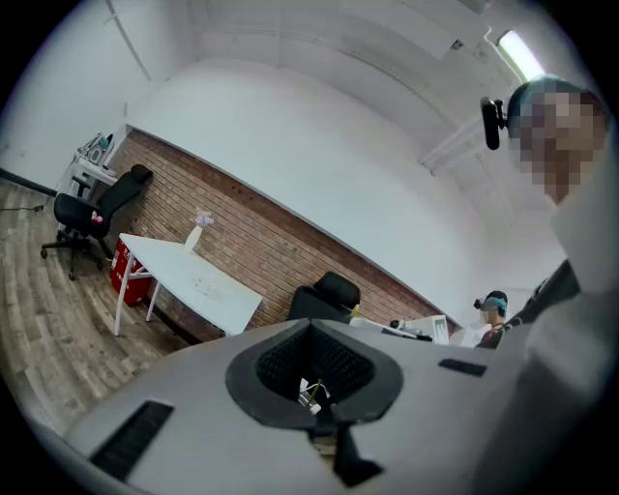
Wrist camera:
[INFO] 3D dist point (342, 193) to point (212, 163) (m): 1.123
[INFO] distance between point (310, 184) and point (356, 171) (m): 0.446
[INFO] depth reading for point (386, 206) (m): 1.193
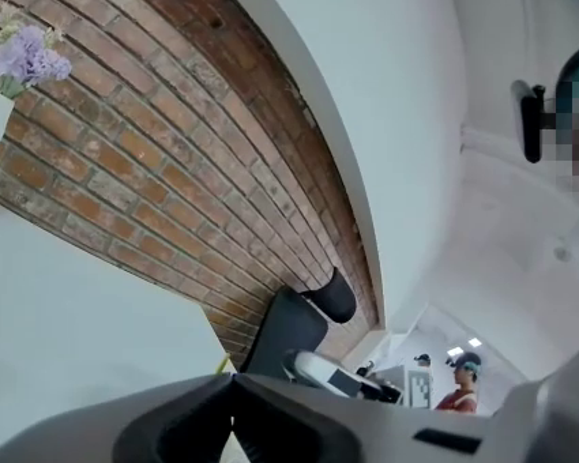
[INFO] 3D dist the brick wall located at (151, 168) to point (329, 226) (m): 0.748
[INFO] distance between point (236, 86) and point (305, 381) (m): 0.631
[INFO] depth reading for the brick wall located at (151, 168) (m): 0.411
